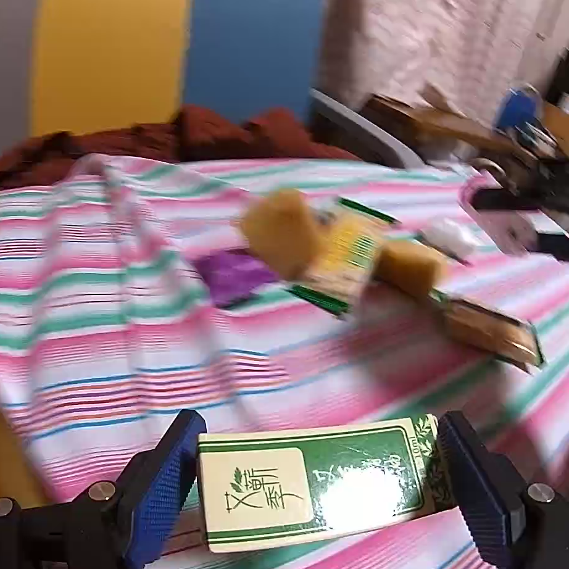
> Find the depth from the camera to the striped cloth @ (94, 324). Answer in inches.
8.7 in
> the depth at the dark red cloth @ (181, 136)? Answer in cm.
64.3 cm
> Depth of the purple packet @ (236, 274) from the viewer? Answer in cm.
26.5 cm
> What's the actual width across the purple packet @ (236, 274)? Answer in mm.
44 mm
